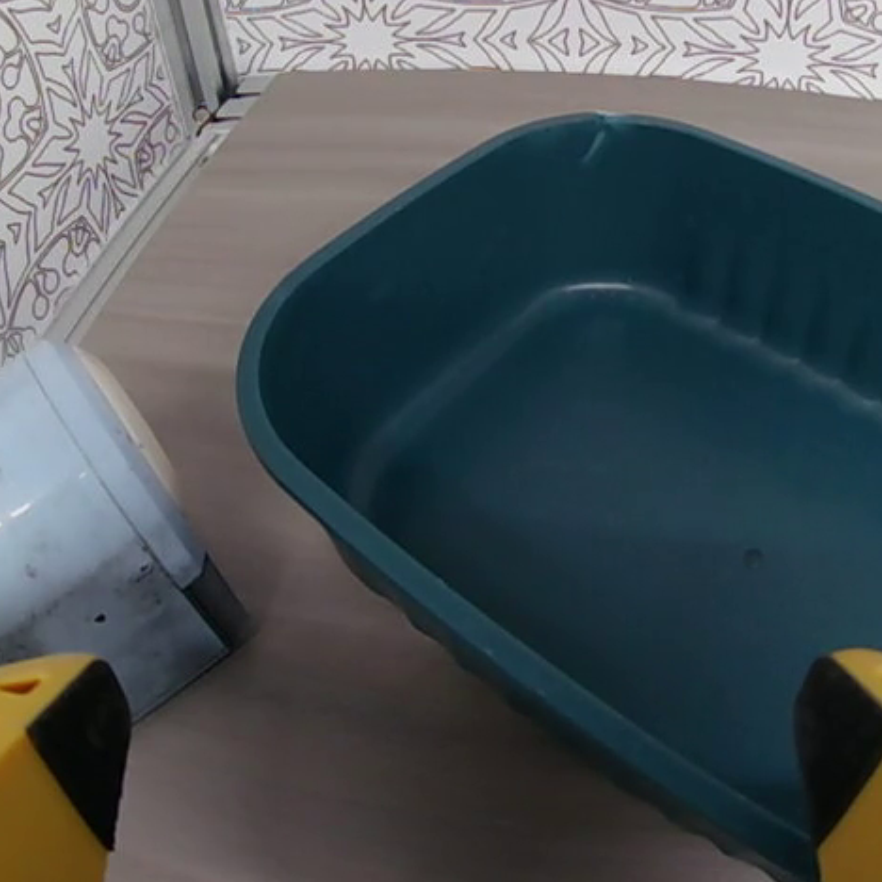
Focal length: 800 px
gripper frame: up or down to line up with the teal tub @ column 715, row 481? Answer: down
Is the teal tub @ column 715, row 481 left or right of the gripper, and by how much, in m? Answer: 0.080 right
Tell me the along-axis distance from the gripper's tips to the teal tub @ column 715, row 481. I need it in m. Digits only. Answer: 0.116
